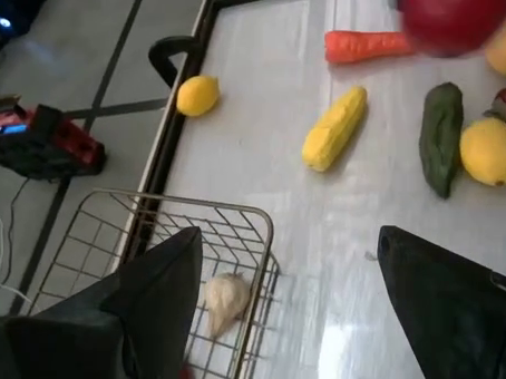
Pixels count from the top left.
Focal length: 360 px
Query: Going left to right through the image, is the pale bulb the first of the carrot and the pale bulb you would count?
Result: yes
Query: From the camera's view, which side of the carrot, left or right, is farther from the gripper?
Result: right
